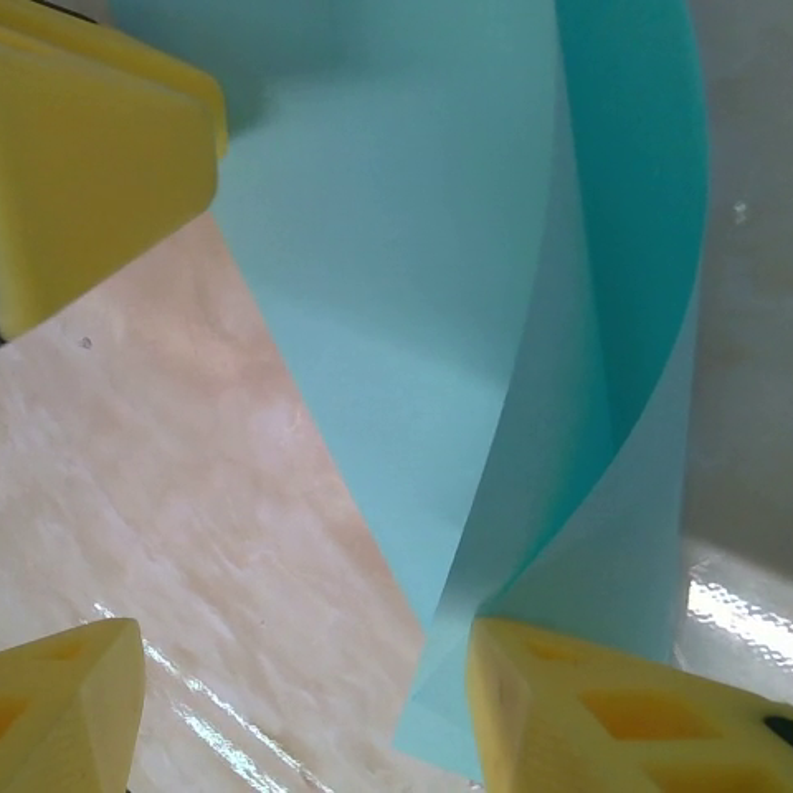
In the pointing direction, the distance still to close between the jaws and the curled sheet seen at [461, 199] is 50 millimetres.
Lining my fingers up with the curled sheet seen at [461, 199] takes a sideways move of 28 millimetres right.
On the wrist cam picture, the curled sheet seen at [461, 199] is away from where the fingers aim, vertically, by 55 millimetres up.
